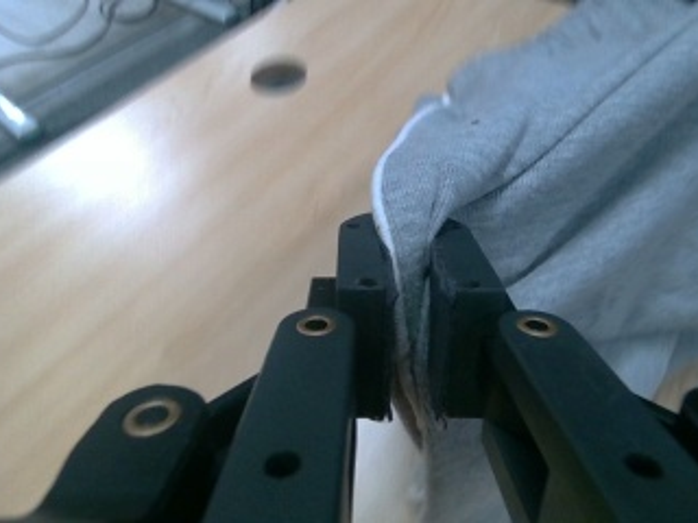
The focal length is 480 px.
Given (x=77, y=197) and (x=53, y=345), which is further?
(x=77, y=197)

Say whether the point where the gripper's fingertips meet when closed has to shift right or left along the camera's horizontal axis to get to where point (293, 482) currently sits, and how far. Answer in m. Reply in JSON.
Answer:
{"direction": "left", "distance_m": 0.020}

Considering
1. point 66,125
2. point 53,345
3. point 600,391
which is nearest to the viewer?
point 600,391

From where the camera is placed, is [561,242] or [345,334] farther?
[561,242]

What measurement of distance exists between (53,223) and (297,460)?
34.5 cm

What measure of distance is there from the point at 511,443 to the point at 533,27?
1.508 feet

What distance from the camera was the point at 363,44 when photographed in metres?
0.43

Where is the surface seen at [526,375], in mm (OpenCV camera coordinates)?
(25, 16, 65)

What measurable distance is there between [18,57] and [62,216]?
177.0cm

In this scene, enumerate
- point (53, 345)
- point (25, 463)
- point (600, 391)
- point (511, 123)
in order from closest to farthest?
point (600, 391) < point (511, 123) < point (25, 463) < point (53, 345)

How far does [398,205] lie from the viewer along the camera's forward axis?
111mm

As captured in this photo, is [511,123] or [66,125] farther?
[66,125]

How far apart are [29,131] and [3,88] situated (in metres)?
0.34

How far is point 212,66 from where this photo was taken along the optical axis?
1.408 feet

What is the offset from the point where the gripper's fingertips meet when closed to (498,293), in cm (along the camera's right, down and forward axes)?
(1.2, 0.4, -2.8)

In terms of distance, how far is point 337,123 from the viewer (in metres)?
0.37

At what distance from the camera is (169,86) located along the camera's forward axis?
0.42 m

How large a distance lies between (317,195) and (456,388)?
25.4 centimetres

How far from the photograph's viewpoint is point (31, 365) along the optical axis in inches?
10.69

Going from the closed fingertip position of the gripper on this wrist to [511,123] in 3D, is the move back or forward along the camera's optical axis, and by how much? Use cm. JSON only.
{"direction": "forward", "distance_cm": 3.3}

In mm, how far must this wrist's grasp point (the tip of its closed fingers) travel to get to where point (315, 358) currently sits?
47

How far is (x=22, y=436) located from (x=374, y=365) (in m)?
0.25

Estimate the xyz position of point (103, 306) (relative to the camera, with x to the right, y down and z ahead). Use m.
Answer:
(-0.147, 0.027, 0.290)

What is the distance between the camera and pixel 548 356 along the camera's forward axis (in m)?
0.07

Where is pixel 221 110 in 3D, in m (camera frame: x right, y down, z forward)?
(-0.104, -0.124, 0.391)

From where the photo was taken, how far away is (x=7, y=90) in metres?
1.57

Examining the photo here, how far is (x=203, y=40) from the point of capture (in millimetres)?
1648
